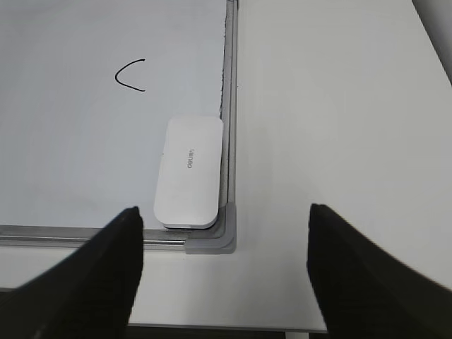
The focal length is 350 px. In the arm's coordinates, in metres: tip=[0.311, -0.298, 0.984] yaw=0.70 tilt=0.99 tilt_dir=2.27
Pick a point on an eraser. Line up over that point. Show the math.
Eraser: pixel (189, 171)
Spot straight below the gripper: (218, 317)
Gap right in the picture: about -0.029 m
Gap up in the picture: about 0.137 m
Picture right, in the arm's axes = (cos(yaw), sin(yaw)) = (cos(0.70), sin(0.70)) = (0.765, 0.644)
Picture up, in the arm's axes = (-sin(yaw), cos(yaw)) = (-0.644, 0.765)
Move = gap right * picture right + gap up * picture up = -0.029 * (0.765, 0.644) + 0.137 * (-0.644, 0.765) = (-0.110, 0.086) m
New position = tip + move = (0.311, -0.298) + (-0.110, 0.086) = (0.201, -0.212) m
Length of the move = sqrt((-0.110)^2 + 0.086^2) = 0.140 m
Lined up to begin with (within 0.02 m)? 0.140 >= 0.02, so no
